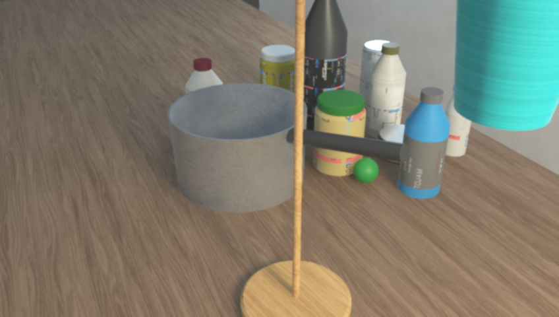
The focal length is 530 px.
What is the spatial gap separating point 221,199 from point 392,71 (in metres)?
0.364

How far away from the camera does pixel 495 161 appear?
2.838 ft

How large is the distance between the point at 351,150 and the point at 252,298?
0.212 meters

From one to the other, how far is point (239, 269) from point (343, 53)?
40.0 cm

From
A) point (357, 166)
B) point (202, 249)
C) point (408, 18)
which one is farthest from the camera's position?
point (408, 18)

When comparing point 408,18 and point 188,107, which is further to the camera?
point 408,18

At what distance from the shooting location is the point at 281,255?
0.663 meters

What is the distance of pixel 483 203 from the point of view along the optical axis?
761 mm

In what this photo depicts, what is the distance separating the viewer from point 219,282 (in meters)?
0.621

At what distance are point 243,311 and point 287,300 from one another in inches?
1.94

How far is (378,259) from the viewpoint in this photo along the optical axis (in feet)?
2.149

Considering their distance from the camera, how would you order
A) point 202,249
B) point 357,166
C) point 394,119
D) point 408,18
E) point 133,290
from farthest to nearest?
point 408,18
point 394,119
point 357,166
point 202,249
point 133,290

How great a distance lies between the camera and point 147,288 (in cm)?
61.3

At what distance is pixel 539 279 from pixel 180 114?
534 mm

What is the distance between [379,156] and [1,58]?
1.091 m

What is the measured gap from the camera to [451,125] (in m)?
0.857

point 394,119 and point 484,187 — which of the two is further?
point 394,119

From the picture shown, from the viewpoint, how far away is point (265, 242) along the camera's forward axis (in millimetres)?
686

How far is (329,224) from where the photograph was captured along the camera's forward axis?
71.9cm

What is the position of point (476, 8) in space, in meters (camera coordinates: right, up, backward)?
(0.114, 0.087, -0.308)

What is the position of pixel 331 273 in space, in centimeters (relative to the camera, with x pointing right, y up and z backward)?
(6.0, -13.3, -61.3)

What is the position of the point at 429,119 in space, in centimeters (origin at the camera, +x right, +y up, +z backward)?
(20.3, 5.2, -72.0)

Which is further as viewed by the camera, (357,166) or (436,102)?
(357,166)
